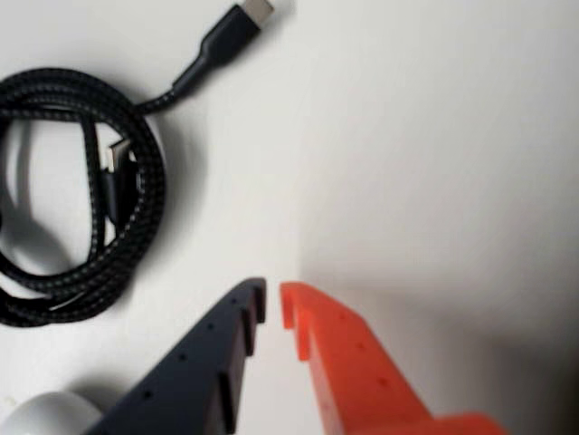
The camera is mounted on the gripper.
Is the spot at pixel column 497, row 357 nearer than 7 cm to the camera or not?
no
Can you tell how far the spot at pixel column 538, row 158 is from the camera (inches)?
6.5 in
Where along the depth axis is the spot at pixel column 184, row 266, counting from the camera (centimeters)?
18.0 cm
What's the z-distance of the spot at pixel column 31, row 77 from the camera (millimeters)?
173 mm
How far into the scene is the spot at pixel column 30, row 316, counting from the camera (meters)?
0.172 m
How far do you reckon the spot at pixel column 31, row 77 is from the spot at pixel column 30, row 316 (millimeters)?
53 mm
